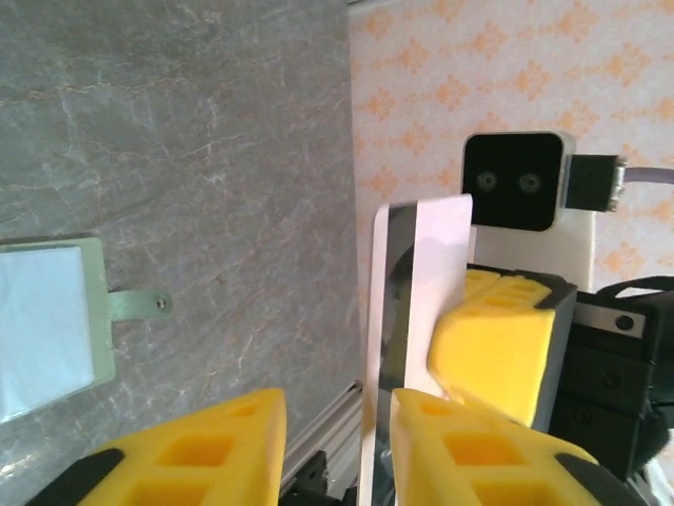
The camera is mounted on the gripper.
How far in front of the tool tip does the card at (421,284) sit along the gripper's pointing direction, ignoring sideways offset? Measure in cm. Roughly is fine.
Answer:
about 2 centimetres
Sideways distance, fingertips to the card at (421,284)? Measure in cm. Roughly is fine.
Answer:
right: 2 centimetres
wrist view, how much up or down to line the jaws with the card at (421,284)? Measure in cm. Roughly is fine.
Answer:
up: 2 centimetres
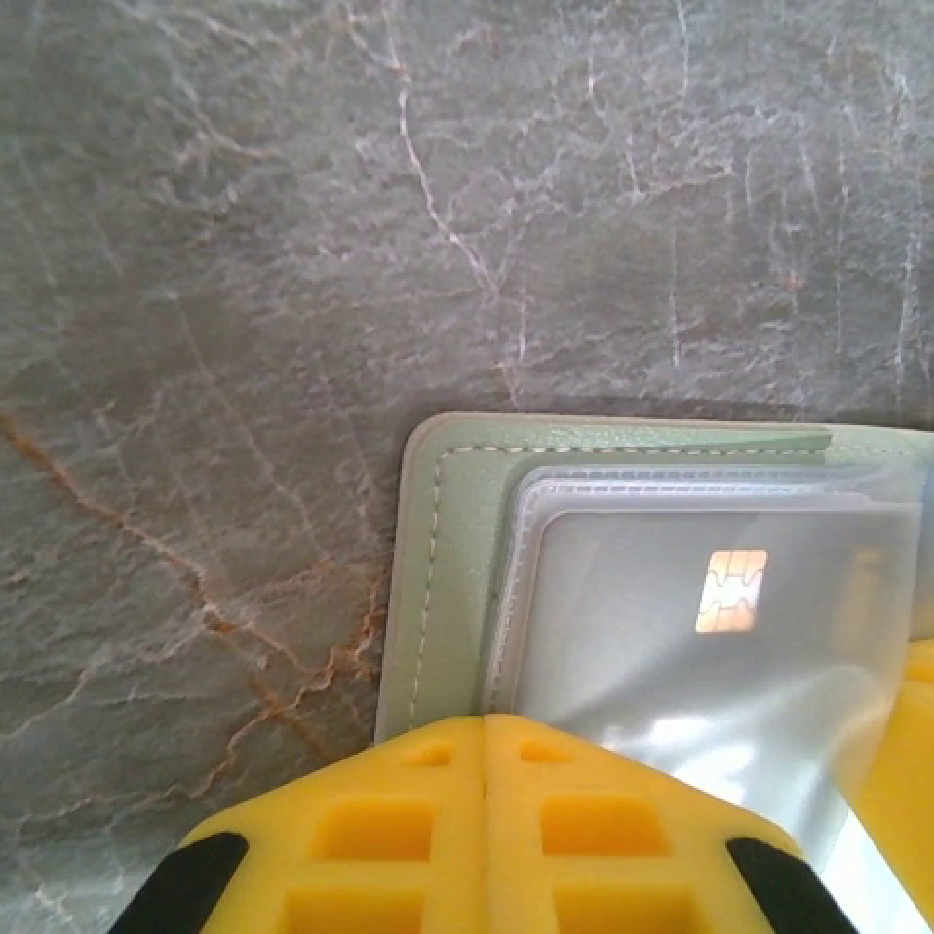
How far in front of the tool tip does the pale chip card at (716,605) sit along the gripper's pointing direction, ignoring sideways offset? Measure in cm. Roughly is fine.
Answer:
about 1 centimetre
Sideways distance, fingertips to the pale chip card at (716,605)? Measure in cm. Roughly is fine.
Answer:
right: 3 centimetres
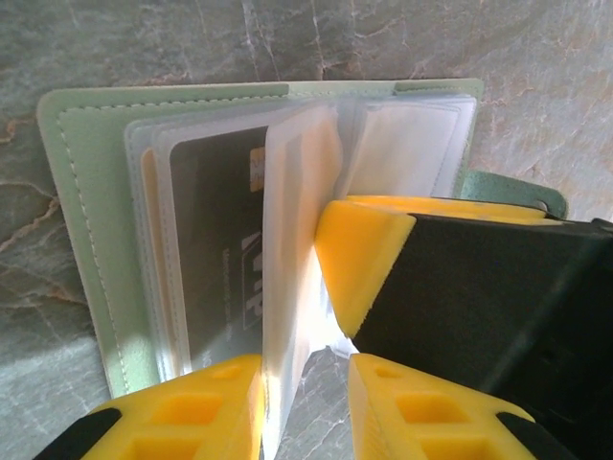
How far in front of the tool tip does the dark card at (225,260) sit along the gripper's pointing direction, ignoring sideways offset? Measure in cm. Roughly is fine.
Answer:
about 2 centimetres
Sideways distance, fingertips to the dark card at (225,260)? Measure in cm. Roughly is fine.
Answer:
left: 2 centimetres
